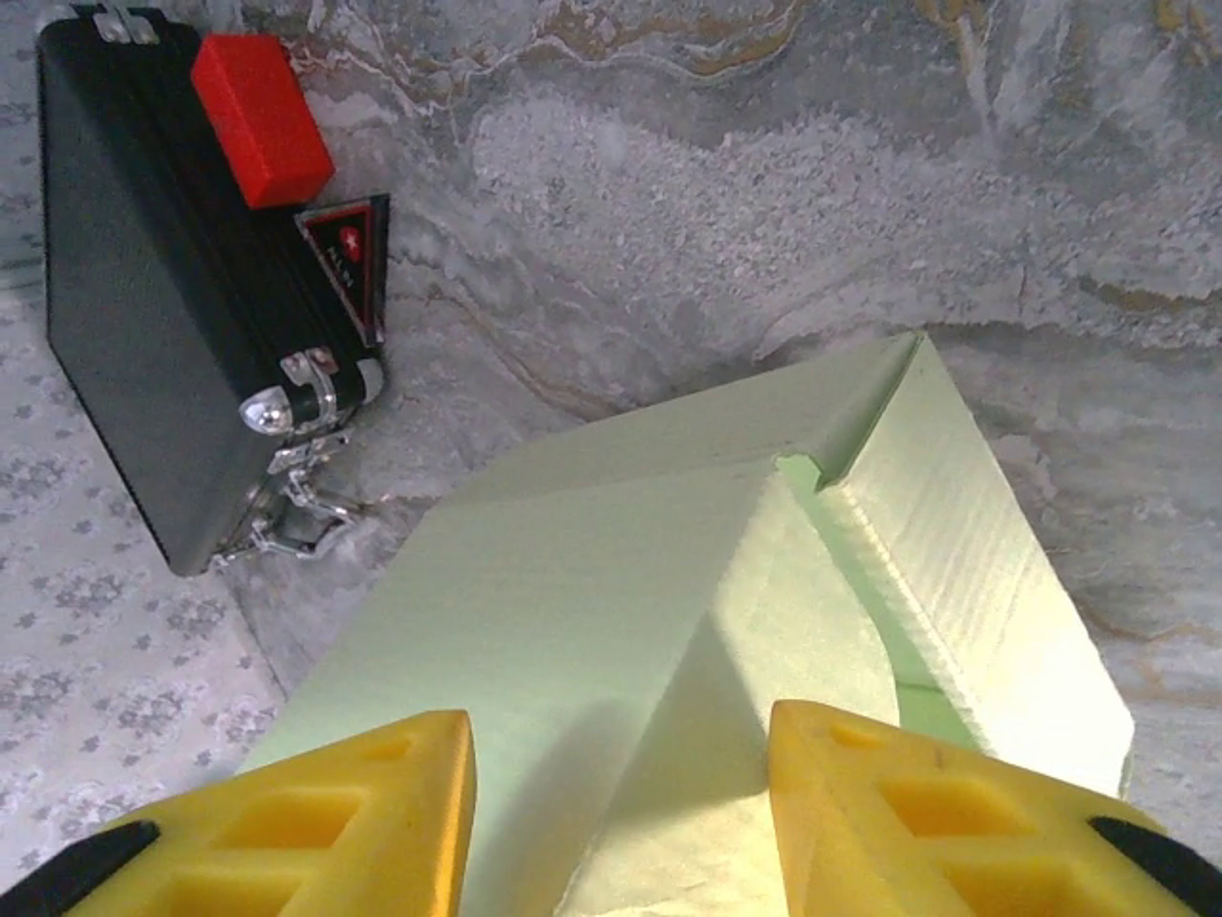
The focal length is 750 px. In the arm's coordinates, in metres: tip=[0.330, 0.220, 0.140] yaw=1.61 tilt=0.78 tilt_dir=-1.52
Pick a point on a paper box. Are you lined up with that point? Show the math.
Paper box: at (804, 530)
Where the gripper would land if lowered straight down: (630, 735)
Error right in the picture ≈ -0.003 m
Error up in the picture ≈ 0.011 m
Picture right, in the arm's axes = (cos(yaw), sin(yaw)) = (cos(1.61), sin(1.61)) = (-0.039, 0.999)
Picture up, in the arm's axes = (-sin(yaw), cos(yaw)) = (-0.999, -0.039)
Move = error right × picture right + error up × picture up = -0.003 × (-0.039, 0.999) + 0.011 × (-0.999, -0.039) = (-0.011, -0.003) m
Target = tip + move = (0.330, 0.220) + (-0.011, -0.003) = (0.319, 0.217) m
Length of the move = √((-0.011)² + (-0.003)²) = 0.011 m
Lined up (within 0.02 m)? 0.011 < 0.02, so yes
